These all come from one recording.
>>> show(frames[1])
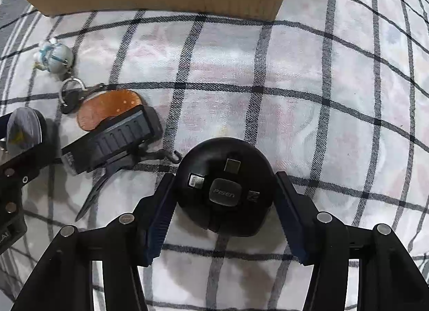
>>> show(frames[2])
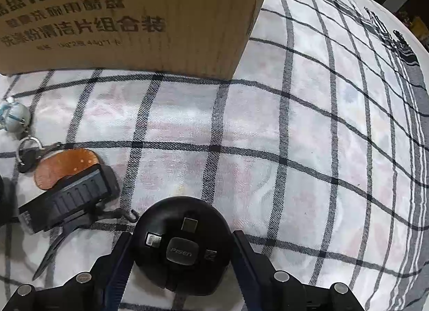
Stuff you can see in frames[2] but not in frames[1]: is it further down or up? up
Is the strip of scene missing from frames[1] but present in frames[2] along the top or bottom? top
